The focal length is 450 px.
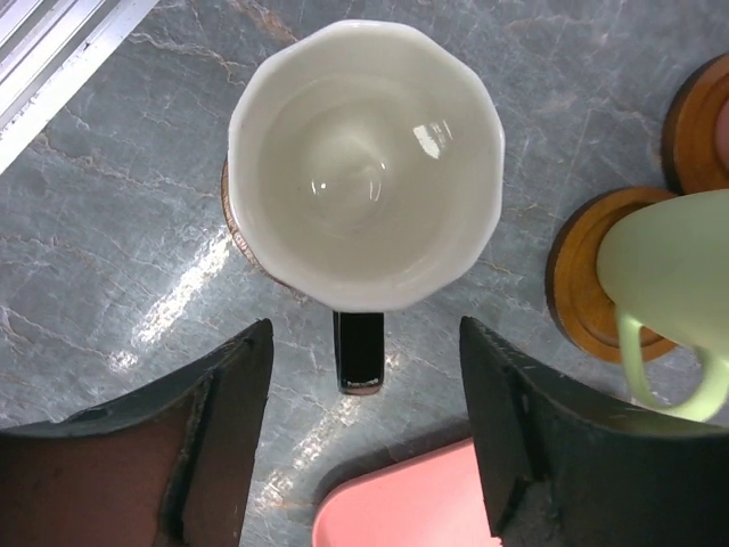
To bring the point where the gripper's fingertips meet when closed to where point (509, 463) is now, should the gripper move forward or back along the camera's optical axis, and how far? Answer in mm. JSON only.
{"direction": "back", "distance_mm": 55}

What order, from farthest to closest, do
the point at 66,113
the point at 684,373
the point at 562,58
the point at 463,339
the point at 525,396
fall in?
the point at 684,373 > the point at 562,58 > the point at 66,113 > the point at 463,339 > the point at 525,396

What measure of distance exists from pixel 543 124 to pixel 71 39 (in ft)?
0.84

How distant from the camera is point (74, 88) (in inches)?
8.80

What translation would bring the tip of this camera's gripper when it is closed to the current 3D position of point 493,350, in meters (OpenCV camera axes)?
(0.033, -0.001, -0.037)

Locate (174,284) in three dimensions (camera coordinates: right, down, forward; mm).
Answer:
(-107, 5, 243)

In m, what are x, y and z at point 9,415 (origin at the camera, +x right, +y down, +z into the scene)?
(-0.196, 0.076, 0.240)

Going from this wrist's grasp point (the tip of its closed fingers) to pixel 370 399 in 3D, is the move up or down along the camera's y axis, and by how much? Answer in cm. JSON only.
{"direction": "down", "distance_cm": 5.5}

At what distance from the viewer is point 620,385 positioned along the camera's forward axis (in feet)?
0.95

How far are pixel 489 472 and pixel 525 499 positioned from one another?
0.03 meters

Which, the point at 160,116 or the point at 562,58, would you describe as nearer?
the point at 160,116

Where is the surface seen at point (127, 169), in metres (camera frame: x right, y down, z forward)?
(-0.128, -0.055, 0.231)

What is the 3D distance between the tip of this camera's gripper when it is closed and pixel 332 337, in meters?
0.11

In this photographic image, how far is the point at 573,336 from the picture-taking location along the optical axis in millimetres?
271

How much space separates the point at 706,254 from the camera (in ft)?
0.60

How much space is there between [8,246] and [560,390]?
0.880 ft

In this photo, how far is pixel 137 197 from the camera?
23.4cm

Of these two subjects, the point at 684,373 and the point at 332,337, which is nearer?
the point at 332,337

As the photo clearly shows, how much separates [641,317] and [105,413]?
244 mm

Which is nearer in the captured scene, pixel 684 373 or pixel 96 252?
pixel 96 252

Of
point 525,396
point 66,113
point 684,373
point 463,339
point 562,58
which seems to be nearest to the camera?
point 525,396

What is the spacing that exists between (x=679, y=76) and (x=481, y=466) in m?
0.27

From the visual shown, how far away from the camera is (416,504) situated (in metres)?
0.28

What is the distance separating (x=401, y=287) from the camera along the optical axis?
13.5 cm

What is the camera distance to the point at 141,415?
0.07m

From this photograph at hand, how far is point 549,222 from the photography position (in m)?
0.27

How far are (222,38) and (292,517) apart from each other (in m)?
0.28
